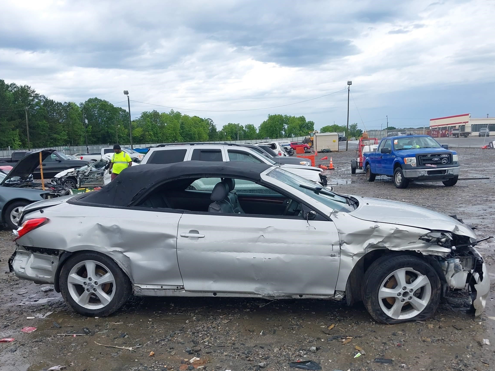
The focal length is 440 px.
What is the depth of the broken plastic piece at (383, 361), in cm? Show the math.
Edge pixels: (373, 360), (392, 361)
True size ≈ 16.2 cm
Apparent size = √((392 - 373)² + (361 - 360)²) = 19 px
Distance from the camera = focal length × true size / apparent size = 440 × 16.2 / 19 = 375.2 cm
